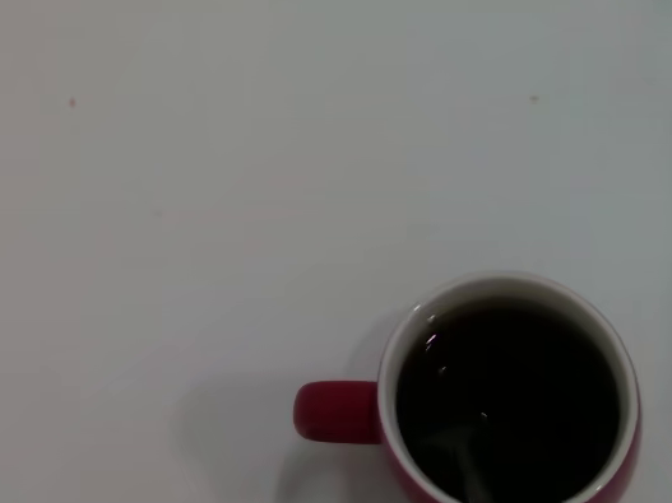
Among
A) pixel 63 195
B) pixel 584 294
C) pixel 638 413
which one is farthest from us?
pixel 63 195

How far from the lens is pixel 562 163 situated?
365 mm

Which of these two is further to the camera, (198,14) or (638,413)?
(198,14)

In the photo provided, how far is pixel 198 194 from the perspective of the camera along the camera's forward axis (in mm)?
403

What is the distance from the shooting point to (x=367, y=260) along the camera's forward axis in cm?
36.8

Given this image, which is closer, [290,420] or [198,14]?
[290,420]

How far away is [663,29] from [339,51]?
0.525 feet

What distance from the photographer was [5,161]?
17.31 inches

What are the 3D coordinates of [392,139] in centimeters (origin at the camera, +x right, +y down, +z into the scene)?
(2.8, -5.6, 39.0)

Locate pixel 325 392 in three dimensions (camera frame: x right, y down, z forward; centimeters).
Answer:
(-0.4, 5.2, 28.4)

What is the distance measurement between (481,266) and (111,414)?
0.187 metres

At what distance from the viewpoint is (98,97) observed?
0.442 meters

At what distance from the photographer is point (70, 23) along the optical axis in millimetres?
468

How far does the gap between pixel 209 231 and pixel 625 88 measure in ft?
0.698

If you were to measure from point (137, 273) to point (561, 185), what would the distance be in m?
0.212

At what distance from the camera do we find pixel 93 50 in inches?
17.96

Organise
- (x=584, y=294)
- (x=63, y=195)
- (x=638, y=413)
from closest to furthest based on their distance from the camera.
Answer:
(x=638, y=413) < (x=584, y=294) < (x=63, y=195)

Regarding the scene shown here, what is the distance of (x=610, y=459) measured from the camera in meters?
0.242

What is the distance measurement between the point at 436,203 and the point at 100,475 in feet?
0.661

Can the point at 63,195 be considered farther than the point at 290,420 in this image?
Yes

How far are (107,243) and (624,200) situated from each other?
25.4 centimetres

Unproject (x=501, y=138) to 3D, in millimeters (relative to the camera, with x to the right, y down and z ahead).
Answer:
(80, -55, 376)

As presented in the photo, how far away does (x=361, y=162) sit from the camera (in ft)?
1.275
